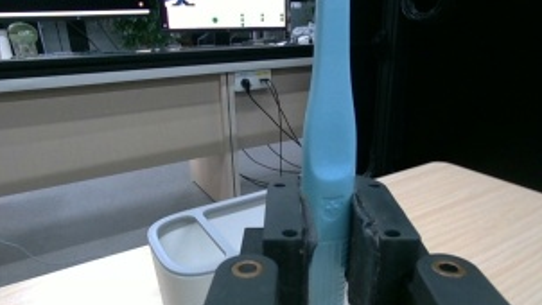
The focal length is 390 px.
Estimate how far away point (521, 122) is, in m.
1.060
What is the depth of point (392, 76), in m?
1.368
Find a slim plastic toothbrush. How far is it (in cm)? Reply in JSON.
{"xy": [327, 180], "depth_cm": 8.9}
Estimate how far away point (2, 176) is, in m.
1.299
